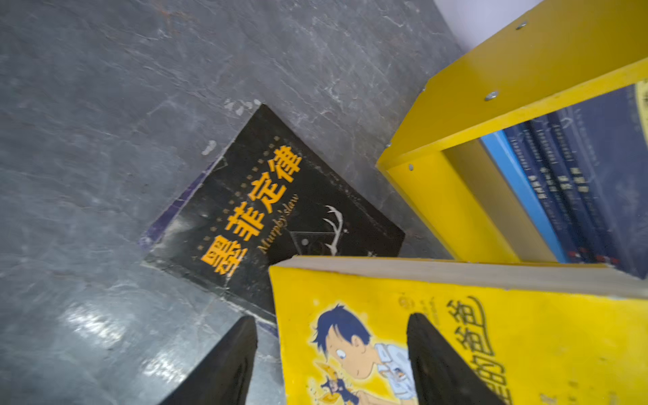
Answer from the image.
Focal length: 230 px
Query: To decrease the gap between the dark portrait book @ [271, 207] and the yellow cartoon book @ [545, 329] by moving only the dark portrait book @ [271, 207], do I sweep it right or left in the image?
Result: right
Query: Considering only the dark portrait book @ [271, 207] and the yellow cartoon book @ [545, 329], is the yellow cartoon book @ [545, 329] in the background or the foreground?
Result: the foreground
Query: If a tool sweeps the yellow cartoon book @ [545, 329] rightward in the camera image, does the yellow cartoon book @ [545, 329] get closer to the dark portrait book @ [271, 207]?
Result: no
